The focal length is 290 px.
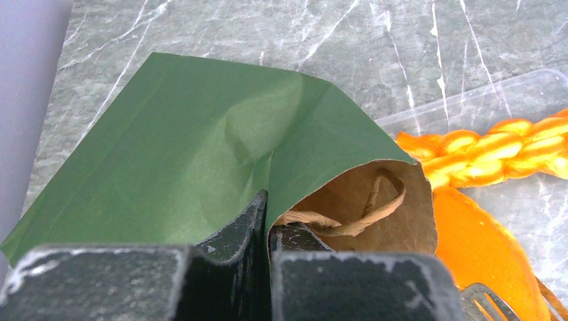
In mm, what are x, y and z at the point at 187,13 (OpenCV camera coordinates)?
(-132, -207, 399)

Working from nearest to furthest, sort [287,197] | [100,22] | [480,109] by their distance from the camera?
[287,197] → [480,109] → [100,22]

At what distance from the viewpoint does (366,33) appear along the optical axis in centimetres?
37.3

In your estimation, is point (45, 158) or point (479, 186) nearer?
point (479, 186)

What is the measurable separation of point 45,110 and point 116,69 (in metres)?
0.118

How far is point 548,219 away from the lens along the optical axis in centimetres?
30.3

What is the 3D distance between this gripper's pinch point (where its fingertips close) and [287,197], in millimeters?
35

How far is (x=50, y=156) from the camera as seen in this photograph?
359 mm

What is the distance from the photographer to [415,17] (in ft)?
1.227

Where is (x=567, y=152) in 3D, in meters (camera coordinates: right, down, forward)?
(0.282, -0.010, 0.284)

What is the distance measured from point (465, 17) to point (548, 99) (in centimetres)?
14.1

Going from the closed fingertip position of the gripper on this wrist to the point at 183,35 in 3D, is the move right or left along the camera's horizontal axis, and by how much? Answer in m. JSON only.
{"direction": "left", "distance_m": 0.129}

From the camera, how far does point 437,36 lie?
14.36 inches

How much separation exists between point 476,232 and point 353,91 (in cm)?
19.8

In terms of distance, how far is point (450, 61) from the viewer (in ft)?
1.165

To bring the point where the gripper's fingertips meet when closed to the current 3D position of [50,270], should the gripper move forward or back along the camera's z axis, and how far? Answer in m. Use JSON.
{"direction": "back", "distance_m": 0.117}

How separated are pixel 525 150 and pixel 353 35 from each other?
0.765ft

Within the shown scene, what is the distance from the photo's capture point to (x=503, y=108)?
1.101 ft

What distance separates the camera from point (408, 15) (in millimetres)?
376

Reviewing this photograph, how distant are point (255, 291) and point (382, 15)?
0.403 m

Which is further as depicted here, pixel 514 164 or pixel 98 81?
pixel 98 81

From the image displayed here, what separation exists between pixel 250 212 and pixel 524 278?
26.2cm

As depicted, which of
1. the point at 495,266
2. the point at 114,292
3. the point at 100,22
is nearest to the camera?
the point at 114,292

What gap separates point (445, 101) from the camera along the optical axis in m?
0.342

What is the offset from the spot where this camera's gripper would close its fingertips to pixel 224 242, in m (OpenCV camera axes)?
(-0.011, 0.006, -0.066)

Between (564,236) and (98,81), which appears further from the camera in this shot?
(98,81)

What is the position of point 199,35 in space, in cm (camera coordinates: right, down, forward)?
(-11.3, -17.1, 38.8)
